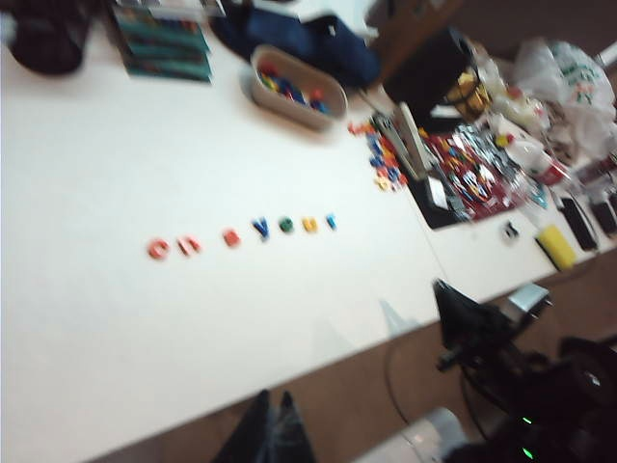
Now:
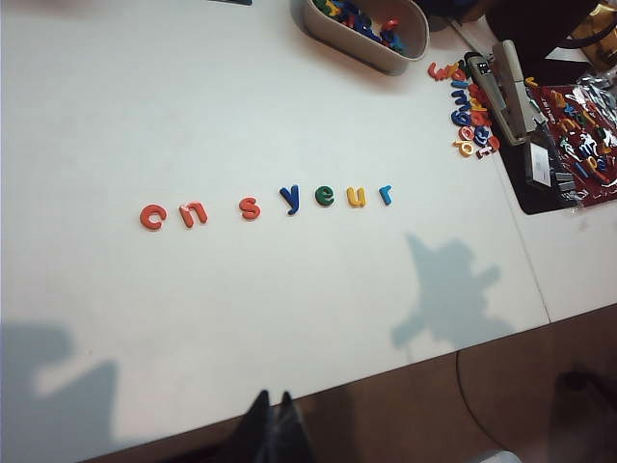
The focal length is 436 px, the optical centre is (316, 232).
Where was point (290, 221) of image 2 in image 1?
[263, 246]
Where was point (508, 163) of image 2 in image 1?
[415, 193]
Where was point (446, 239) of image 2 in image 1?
[379, 253]
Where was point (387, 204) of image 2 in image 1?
[333, 228]
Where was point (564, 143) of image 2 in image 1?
[452, 176]
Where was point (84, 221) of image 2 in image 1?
[107, 255]
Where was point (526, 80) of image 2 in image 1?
[420, 132]
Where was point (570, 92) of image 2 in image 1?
[451, 139]
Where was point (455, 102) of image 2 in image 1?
[370, 150]
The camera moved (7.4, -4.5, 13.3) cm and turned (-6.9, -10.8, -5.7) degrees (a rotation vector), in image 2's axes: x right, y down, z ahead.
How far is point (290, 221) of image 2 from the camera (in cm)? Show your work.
In image 1: (263, 246)
Lens distortion: small
With the camera's turn undone = (263, 246) rotated by (6.9, 10.8, 5.7) degrees = (347, 192)
Disparity in x = 347 - 290 = 57 px
Pixels from centre = 347 - 316 = 31 px
Depth = (focal length * move right - pixels from centre * move ahead) / disparity = (436 * 7.4 - 31 * 13.3) / 57 = (3226.4 - 412.3) / 57 = 2814.1 / 57 = 49.4 cm
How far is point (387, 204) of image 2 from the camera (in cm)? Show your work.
In image 1: (333, 228)
Lens distortion: small
With the camera's turn undone = (333, 228) rotated by (6.9, 10.8, 5.7) degrees = (420, 180)
Disparity in x = 420 - 387 = 33 px
Pixels from centre = 420 - 316 = 104 px
Depth = (focal length * move right - pixels from centre * move ahead) / disparity = (436 * 7.4 - 104 * 13.3) / 33 = (3226.4 - 1383.2) / 33 = 1843.2 / 33 = 55.9 cm
